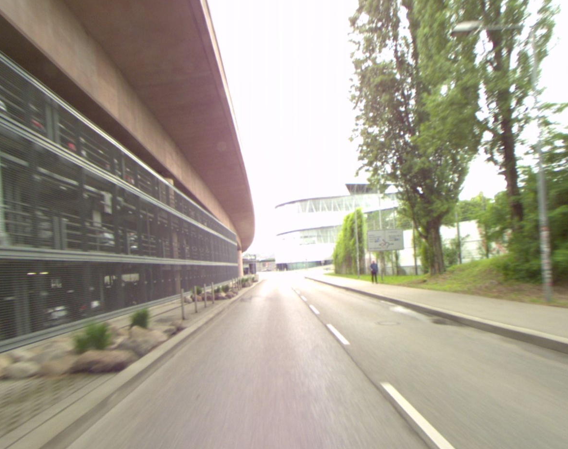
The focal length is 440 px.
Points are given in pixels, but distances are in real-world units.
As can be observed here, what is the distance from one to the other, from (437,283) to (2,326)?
22.4 m

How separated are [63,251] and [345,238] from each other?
51042 millimetres

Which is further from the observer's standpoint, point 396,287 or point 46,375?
point 396,287

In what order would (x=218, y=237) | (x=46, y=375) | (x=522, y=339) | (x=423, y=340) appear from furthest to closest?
(x=218, y=237) > (x=423, y=340) > (x=522, y=339) > (x=46, y=375)

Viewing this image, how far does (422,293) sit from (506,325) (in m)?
11.7

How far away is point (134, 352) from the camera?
7.49 m

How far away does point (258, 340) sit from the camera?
1009 centimetres

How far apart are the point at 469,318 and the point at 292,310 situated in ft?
24.0

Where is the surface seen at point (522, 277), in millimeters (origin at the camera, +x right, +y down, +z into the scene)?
(9439, 2169, 17668)

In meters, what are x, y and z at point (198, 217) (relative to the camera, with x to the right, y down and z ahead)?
(-5.80, -0.41, 29.37)

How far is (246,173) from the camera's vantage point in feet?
133

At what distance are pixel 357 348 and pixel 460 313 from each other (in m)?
5.30

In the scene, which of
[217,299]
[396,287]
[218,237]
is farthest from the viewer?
[218,237]

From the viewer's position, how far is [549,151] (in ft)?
51.0

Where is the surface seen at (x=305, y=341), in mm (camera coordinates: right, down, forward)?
(470, 2666, 9744)

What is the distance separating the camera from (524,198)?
58.8 feet

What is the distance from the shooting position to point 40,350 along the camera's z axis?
9.06 metres

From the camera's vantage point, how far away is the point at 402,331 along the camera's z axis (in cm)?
1098

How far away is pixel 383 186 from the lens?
30.7 m

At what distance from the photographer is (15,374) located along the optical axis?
630 centimetres

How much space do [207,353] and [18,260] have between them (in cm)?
426

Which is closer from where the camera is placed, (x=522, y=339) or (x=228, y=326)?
(x=522, y=339)
